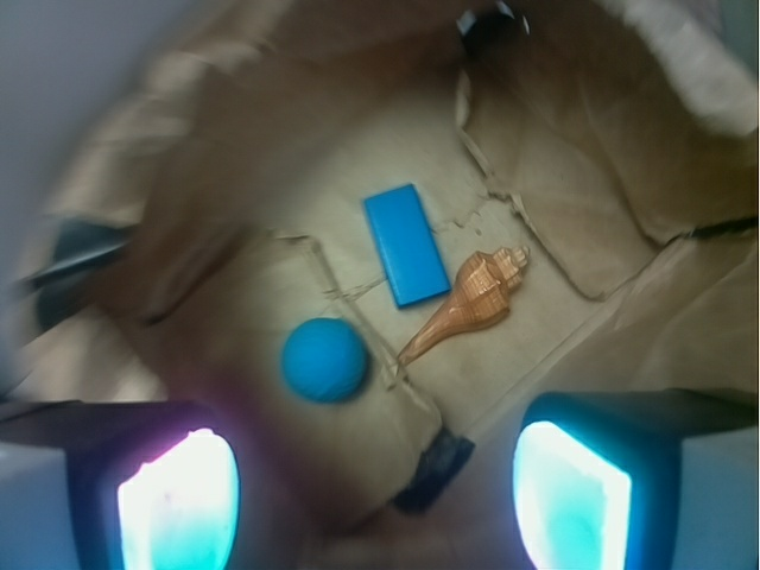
Which side edge of the image does the blue ball manage to be nearer to than the wooden spiral shell, left or right?

left

Would the brown paper bag at x=239, y=143 appear on the left or right if this photo were shown unmirrored?

left

Using screen coordinates where y increases downward, is the dy needed to move a cursor from the blue ball to the flat blue block at x=406, y=246 negative or positive?

negative

Someone faces the lens and wants the wooden spiral shell. Starting from the blue ball, which way should they reach, their right or left?

left

Were the photo reflected across its horizontal midline, where would the brown paper bag at x=239, y=143 end up, left or right?

left

